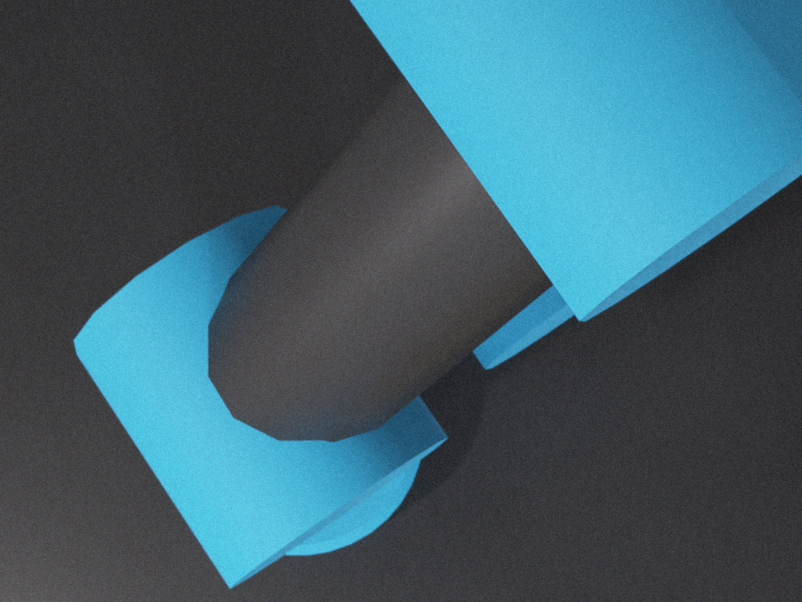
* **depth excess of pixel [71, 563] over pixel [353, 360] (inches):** 9.5
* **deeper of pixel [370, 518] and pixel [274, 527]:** pixel [370, 518]
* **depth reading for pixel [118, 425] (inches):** 22.5
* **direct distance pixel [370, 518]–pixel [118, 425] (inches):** 4.7
